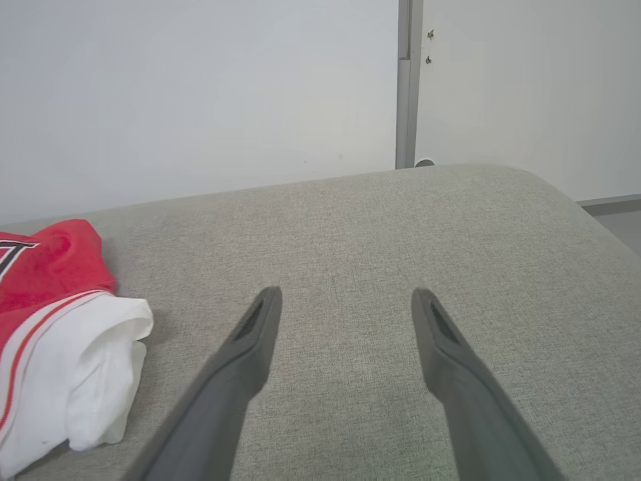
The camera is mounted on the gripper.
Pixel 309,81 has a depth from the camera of 502mm.
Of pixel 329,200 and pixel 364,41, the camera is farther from pixel 364,41.
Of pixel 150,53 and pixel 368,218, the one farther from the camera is pixel 150,53.
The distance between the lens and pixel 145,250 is 319mm.
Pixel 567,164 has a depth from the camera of 711mm.
